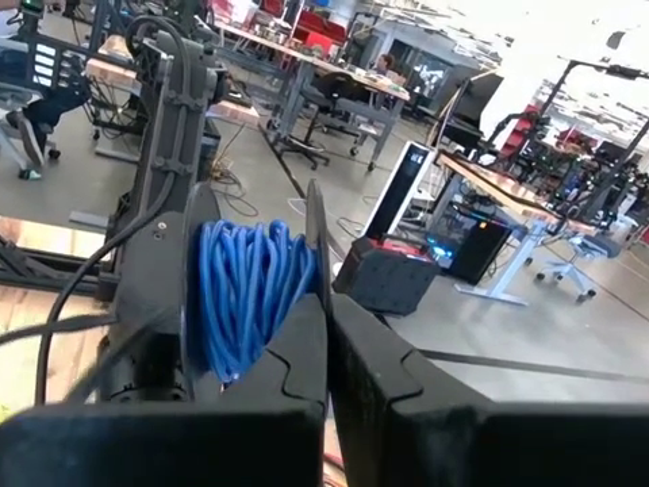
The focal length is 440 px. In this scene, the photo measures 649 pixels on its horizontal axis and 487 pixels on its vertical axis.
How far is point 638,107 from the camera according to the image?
3.597 meters

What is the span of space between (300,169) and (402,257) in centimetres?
233.3

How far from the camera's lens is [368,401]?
6.9 cm

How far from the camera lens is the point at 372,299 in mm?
2646

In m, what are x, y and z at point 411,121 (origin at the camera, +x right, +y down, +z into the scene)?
(1.052, -1.502, 5.452)

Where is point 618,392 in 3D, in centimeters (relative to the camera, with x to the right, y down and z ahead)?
(192.6, 98.5, 305.4)

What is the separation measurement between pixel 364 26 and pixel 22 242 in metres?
5.203

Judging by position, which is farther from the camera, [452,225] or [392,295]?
[452,225]

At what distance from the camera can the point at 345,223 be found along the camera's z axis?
147.37 inches

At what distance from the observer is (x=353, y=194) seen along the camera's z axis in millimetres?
4499

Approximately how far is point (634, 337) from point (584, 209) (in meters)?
1.360

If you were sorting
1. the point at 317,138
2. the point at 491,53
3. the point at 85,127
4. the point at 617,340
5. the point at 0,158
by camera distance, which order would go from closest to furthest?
the point at 0,158, the point at 85,127, the point at 617,340, the point at 491,53, the point at 317,138

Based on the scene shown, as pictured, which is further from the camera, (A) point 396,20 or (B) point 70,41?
(A) point 396,20

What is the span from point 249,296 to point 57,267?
2.150 ft

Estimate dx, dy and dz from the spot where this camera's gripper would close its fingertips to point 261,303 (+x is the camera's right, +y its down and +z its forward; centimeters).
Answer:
(-1.8, -0.1, 1.1)

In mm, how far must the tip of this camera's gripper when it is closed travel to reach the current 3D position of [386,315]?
2681

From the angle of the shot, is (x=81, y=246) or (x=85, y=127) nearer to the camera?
(x=81, y=246)

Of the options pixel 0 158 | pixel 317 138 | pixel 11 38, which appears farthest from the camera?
pixel 317 138

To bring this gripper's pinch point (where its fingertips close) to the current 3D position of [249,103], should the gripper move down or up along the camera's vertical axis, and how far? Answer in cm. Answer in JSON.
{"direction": "up", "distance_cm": 73.8}

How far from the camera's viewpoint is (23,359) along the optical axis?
490 millimetres

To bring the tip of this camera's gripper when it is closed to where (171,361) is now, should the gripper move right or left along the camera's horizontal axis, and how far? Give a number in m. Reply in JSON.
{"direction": "left", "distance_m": 0.086}

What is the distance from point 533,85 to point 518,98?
0.147m

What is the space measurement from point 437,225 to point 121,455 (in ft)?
12.589

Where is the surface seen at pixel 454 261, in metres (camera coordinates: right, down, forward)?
(1.042, 0.147, 3.638)

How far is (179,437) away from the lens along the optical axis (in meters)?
0.033

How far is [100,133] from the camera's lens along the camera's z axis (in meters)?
3.321

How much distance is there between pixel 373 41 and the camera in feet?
16.936
